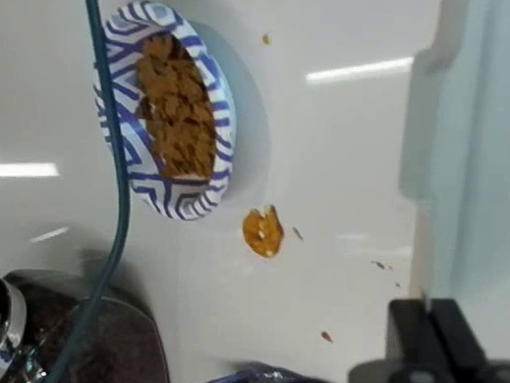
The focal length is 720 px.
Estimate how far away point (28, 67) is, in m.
0.687
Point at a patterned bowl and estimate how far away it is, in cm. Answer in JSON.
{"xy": [181, 199], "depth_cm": 53.5}
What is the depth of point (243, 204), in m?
0.529
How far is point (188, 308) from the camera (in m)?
0.637
